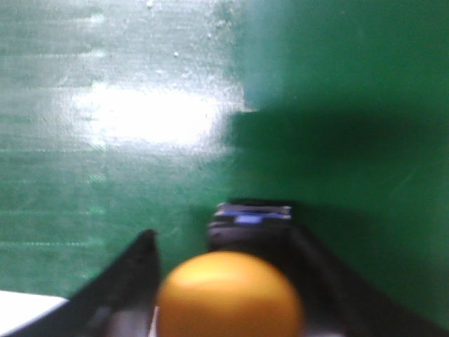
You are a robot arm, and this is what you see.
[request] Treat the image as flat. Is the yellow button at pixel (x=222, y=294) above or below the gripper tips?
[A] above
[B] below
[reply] B
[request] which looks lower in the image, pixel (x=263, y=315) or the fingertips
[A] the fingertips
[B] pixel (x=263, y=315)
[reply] B
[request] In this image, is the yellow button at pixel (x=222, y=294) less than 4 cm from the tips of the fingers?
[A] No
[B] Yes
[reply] B
